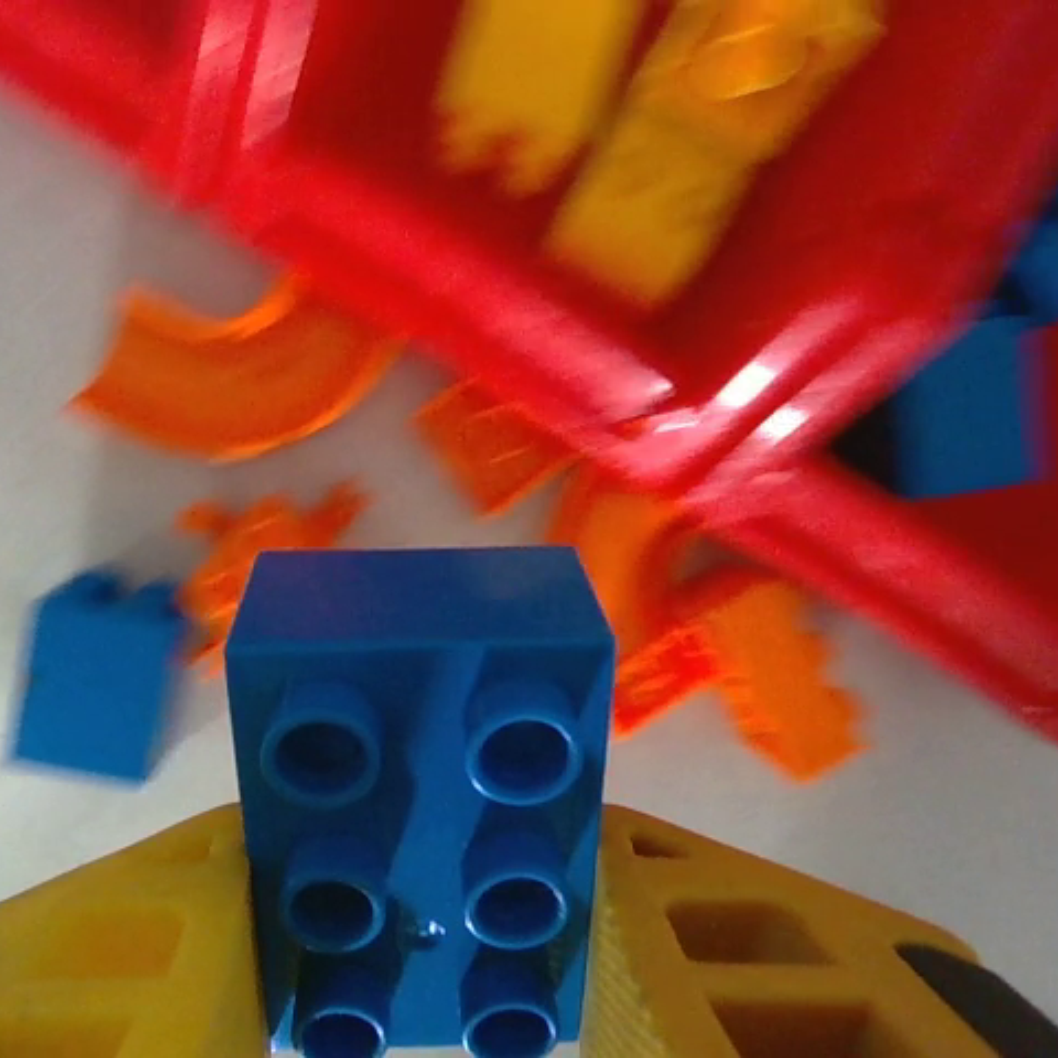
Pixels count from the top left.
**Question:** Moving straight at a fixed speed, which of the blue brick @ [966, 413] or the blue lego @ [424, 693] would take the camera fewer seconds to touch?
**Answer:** the blue lego

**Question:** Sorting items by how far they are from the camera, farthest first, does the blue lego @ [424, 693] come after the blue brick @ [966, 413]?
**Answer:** yes

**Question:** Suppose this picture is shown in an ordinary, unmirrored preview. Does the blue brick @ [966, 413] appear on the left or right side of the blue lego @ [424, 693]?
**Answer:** right

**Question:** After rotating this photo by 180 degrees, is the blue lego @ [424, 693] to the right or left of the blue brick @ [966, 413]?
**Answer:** right

